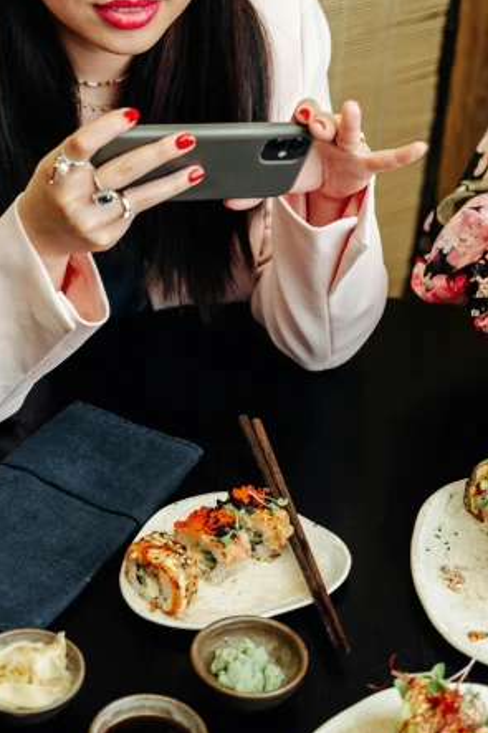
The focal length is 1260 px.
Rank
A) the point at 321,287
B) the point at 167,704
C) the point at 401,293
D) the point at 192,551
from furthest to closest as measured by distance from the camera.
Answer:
1. the point at 401,293
2. the point at 321,287
3. the point at 192,551
4. the point at 167,704

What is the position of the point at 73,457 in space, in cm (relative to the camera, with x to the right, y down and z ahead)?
(-22, 12, 165)

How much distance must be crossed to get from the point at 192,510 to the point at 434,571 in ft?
0.98

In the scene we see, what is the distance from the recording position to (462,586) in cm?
146

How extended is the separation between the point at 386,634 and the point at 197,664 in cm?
24

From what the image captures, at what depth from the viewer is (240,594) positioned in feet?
4.75

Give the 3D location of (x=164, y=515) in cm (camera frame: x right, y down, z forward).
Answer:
(-10, 18, 155)

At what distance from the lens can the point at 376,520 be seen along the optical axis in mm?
1575

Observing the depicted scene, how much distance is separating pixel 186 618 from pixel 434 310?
2.71 ft

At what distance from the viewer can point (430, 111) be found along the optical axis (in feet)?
10.2

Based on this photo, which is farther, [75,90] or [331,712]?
[75,90]

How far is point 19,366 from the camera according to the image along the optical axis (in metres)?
1.65

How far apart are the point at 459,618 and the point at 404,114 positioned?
74.8 inches

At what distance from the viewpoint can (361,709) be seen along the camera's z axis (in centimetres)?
130

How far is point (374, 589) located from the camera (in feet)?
4.81

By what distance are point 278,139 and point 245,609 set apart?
562 millimetres

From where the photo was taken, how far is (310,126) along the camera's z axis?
1.55 m

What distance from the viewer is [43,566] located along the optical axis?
1.48 metres

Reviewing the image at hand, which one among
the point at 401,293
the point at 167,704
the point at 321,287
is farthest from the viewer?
the point at 401,293

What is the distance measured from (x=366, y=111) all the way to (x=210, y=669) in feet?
6.51

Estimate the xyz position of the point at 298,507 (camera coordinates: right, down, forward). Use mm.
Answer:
(68, 173, 1585)

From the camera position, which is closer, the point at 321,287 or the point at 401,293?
the point at 321,287

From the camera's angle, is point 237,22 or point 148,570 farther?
point 237,22
